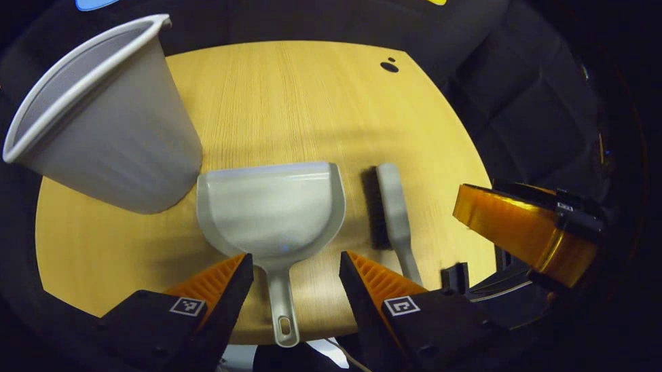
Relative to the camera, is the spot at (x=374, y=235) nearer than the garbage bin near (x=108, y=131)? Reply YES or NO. NO
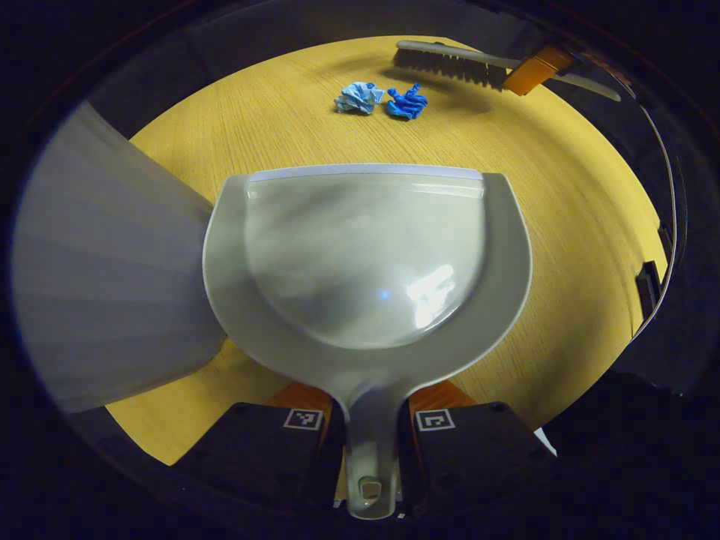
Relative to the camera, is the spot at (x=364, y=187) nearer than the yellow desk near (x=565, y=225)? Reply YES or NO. YES
